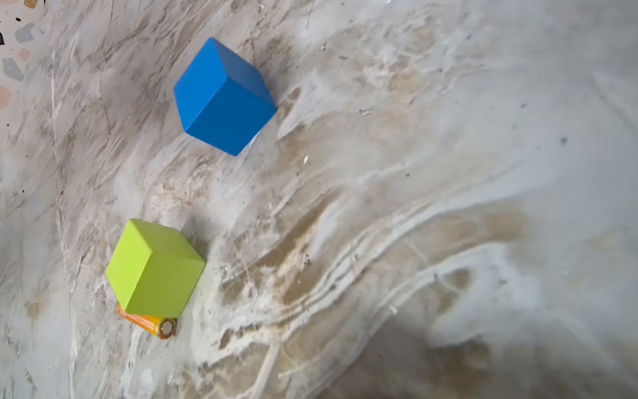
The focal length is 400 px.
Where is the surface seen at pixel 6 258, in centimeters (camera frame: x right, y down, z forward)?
(-34.5, 6.2, 37.8)

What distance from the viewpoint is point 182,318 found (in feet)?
0.576

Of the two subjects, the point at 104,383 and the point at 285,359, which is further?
the point at 104,383

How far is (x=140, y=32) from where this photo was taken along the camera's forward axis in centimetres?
29.1

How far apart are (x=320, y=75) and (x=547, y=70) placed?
7.6 cm

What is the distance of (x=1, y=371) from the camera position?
1.020 feet

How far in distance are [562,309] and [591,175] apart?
0.096 feet

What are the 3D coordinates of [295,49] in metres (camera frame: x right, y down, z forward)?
(-0.012, -0.061, 0.176)

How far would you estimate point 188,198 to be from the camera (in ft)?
0.647

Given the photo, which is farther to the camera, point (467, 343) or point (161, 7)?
point (161, 7)

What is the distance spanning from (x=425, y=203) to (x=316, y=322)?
5.0cm

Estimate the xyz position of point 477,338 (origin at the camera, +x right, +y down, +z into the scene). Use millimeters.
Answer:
(37, 32, 108)

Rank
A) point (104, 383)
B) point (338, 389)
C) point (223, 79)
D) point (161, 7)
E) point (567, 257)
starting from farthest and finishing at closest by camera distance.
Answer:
point (161, 7) → point (104, 383) → point (223, 79) → point (338, 389) → point (567, 257)

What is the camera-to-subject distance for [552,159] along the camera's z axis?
0.110 meters

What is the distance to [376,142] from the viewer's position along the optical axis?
140 millimetres

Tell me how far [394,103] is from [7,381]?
1.231 ft

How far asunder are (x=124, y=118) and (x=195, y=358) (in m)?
0.185

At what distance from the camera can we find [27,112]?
0.476 m

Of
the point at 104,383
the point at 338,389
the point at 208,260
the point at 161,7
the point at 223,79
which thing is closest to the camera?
the point at 338,389

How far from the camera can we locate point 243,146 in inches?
7.03

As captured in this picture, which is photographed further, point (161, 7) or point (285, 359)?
point (161, 7)

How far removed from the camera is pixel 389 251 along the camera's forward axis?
12.7 cm

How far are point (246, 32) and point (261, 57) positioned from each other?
2.3 cm
